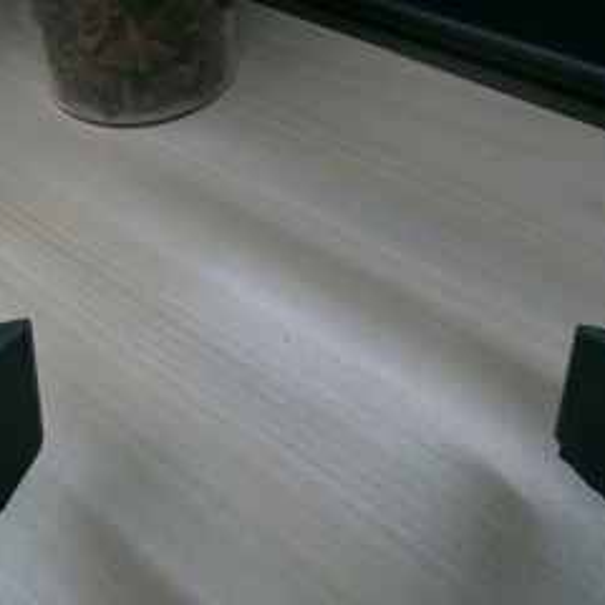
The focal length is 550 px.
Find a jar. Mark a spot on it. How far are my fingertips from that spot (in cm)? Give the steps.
Where the fingertips would meet: pixel (292, 334), depth ~ 11.2 cm
Jar: pixel (137, 51), depth ~ 15.4 cm
Forward = object depth - fingertip depth = 15.4 - 11.2 = 4.2 cm
Right of the fingertips ~ -4.0 cm
Down from the fingertips ~ -7.7 cm
Total distance = sqrt(forward**2 + right**2 + down**2) = sqrt(4.2**2 + (-4.0)**2 + (-7.7)**2) = 9.6 cm
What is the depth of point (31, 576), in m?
0.098
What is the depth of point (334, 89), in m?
0.176
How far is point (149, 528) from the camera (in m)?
0.102
